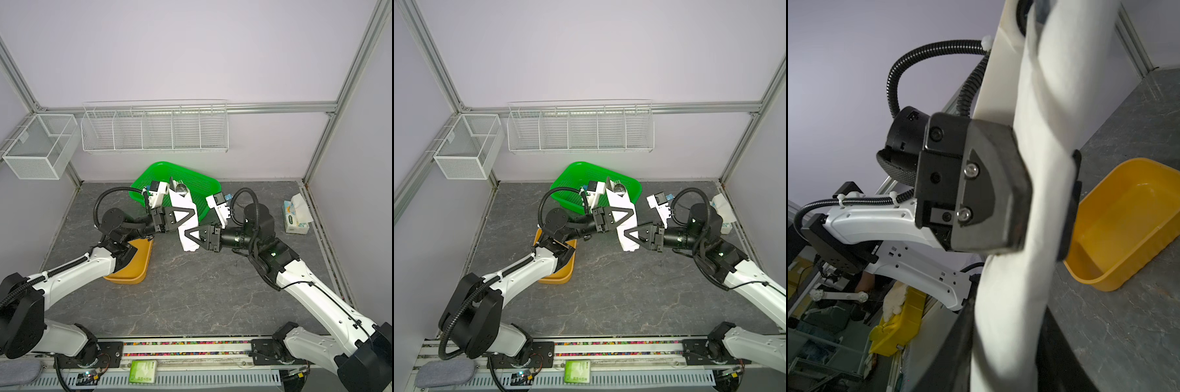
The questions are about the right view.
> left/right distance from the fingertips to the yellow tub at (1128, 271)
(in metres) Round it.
Close to 0.21m to the right.
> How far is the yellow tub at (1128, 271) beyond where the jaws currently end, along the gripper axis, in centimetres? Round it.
Roughly 21cm.
